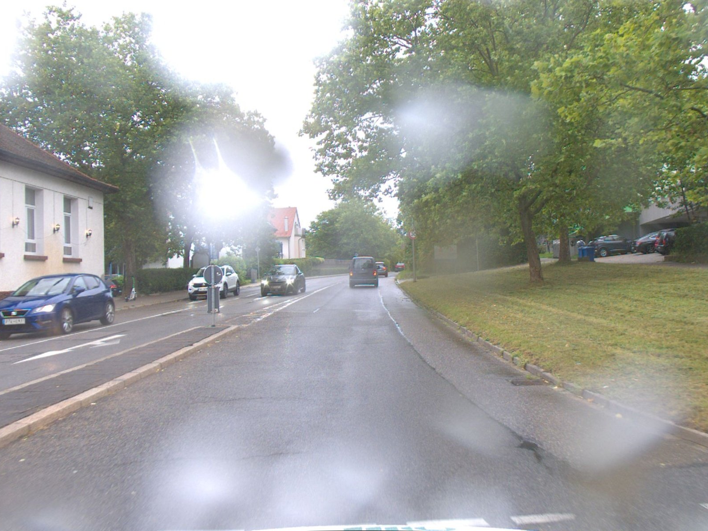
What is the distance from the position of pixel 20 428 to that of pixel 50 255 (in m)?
23.1

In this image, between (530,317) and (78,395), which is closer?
(78,395)

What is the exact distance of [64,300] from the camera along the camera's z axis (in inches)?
703

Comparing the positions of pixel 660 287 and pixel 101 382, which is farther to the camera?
pixel 660 287

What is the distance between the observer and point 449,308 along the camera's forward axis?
20.8 meters

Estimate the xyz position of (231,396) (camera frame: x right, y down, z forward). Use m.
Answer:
(-1.38, 1.41, 8.07)

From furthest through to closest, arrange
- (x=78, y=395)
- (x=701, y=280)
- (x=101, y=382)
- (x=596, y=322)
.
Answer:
1. (x=701, y=280)
2. (x=596, y=322)
3. (x=101, y=382)
4. (x=78, y=395)

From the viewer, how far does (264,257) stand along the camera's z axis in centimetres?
7071

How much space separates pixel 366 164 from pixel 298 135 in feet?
18.2

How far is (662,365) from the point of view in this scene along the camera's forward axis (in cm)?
918

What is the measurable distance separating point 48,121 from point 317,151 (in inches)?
511

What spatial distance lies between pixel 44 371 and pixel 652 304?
12494 mm

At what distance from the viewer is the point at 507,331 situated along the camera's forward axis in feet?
44.5

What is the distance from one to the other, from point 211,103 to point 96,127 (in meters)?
5.57

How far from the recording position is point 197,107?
35.6 meters

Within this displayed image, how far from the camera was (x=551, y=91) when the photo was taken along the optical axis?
37.0ft

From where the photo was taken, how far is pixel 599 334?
12504 millimetres

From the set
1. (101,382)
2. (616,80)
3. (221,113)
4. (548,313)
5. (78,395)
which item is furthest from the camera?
(221,113)

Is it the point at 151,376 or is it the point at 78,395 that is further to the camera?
the point at 151,376

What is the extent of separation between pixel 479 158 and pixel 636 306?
8.05 m

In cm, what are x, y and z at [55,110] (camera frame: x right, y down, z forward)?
(-1350, -668, 3244)

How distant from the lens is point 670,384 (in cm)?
784

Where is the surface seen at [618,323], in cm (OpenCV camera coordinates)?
(507, 106, 1363)
